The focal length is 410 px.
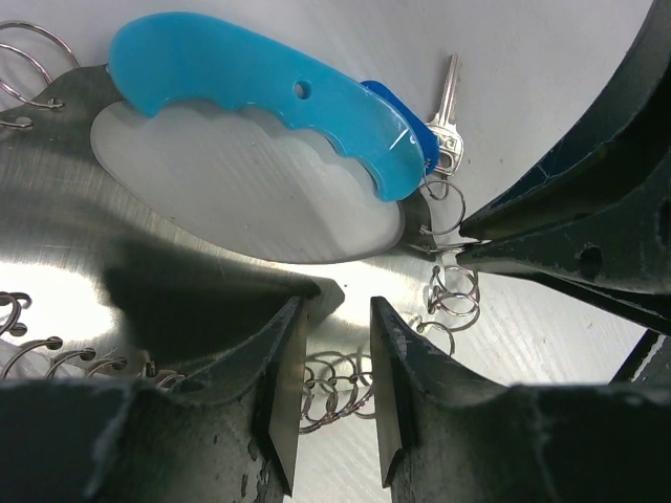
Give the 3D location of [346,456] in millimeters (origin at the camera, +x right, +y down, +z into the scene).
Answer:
(2, 84, 167)

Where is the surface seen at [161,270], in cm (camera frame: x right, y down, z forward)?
(-5.8, 0.7, 13.1)

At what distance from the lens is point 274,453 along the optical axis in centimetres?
7.6

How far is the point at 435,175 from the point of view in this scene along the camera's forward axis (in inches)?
7.00

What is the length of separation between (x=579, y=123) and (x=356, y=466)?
0.150m

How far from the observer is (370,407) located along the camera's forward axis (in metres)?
0.171

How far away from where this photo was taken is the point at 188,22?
0.121 metres

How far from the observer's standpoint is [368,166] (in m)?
0.158

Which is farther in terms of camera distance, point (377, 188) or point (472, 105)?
point (472, 105)

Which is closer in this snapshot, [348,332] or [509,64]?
[348,332]

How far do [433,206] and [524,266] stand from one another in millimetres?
62

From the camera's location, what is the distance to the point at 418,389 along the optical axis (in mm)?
69

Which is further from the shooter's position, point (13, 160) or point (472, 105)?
point (472, 105)

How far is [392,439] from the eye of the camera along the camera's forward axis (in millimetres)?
81

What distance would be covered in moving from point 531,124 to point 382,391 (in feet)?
0.539

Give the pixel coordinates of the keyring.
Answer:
(460, 213)

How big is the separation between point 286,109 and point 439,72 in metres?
0.077

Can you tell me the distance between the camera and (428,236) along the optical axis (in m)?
0.178
